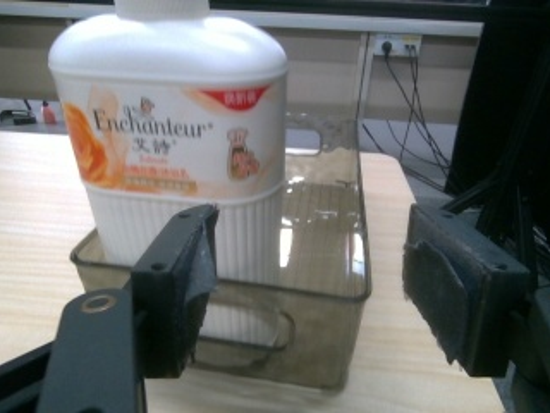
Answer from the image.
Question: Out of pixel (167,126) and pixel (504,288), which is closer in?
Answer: Pixel (504,288)

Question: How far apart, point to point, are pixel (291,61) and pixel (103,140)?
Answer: 144.0 centimeters

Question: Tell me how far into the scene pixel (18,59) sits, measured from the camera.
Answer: 159.2 centimeters

